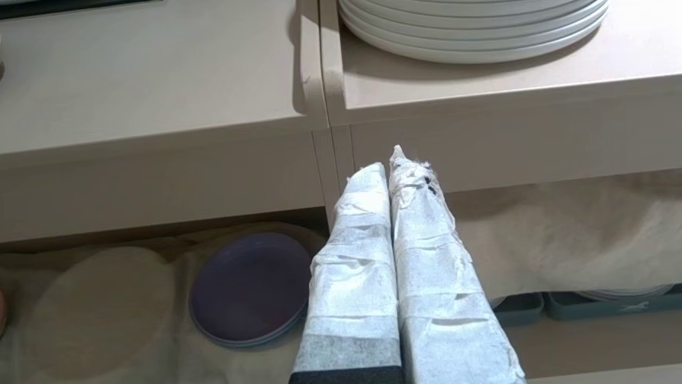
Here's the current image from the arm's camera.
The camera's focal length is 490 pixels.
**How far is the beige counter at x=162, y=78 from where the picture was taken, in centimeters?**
42.3 centimeters, roughly.

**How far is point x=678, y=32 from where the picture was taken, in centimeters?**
38.6 centimeters, roughly.

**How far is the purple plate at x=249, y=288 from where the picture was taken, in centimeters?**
75.5 centimeters, roughly.

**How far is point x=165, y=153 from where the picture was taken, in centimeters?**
38.1 centimeters, roughly.

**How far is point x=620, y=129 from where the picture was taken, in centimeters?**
38.6 centimeters, roughly.

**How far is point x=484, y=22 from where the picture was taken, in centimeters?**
35.1 centimeters, roughly.

